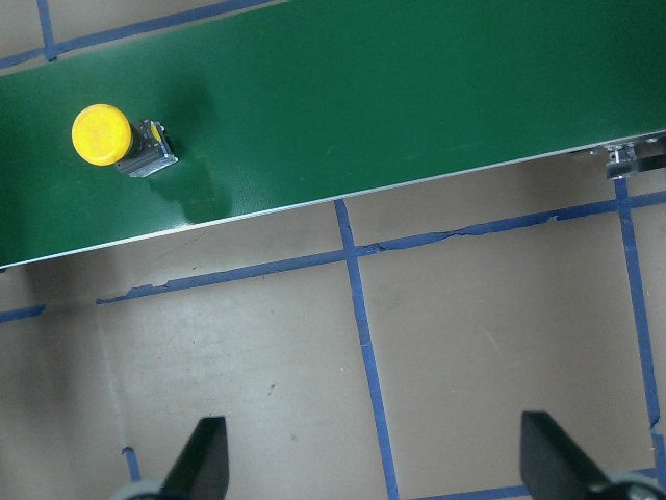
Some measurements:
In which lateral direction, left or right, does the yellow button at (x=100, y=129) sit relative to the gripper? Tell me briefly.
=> Easy: left.
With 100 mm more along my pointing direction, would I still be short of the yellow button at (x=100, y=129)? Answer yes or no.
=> yes
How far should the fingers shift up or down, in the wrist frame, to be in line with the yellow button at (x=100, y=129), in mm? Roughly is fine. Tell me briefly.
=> The yellow button at (x=100, y=129) is 116 mm up.
